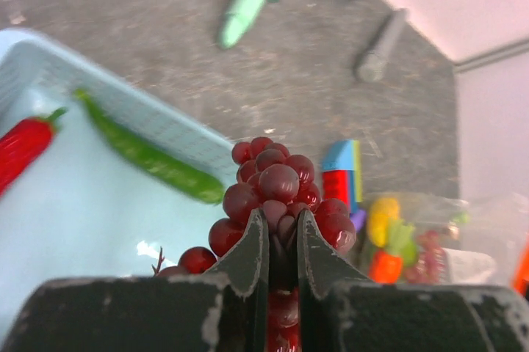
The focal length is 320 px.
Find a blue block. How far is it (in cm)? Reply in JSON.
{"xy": [338, 160], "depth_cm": 46.1}
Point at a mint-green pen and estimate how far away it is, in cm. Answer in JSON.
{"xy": [242, 23], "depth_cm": 38.1}
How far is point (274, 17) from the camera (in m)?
0.450
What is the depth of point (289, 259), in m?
0.087
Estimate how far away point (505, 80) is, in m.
0.802
